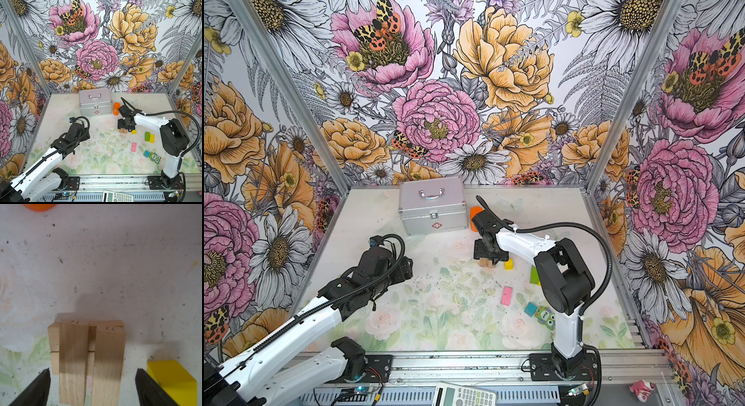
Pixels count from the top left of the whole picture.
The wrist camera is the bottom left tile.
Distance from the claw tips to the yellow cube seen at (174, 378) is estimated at 2.8 inches.
